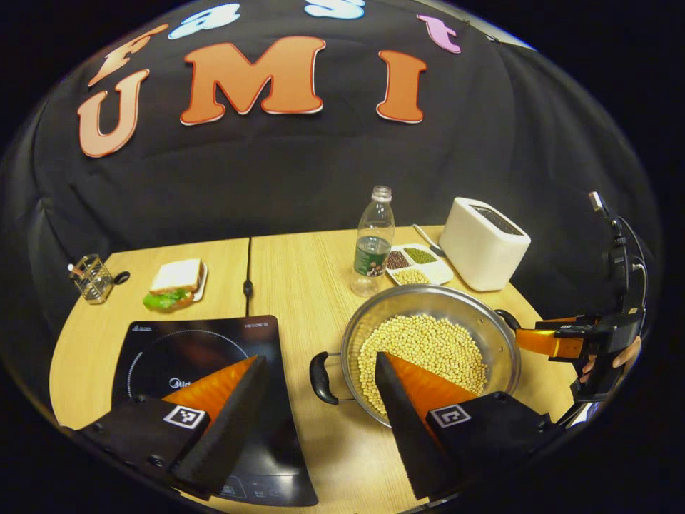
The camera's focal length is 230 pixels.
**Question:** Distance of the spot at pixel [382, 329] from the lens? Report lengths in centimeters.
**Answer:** 36.1 centimeters from the camera.

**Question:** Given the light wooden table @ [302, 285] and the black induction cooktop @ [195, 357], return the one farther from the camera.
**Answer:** the light wooden table

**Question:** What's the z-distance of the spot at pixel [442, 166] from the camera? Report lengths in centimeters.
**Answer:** That's 64.4 centimeters.

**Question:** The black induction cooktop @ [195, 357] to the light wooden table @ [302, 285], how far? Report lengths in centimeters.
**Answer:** ~28.2 centimeters

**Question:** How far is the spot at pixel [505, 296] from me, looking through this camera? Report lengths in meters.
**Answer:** The depth is 0.468 meters.

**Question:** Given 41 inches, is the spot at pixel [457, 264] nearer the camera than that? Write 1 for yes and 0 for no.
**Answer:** 1

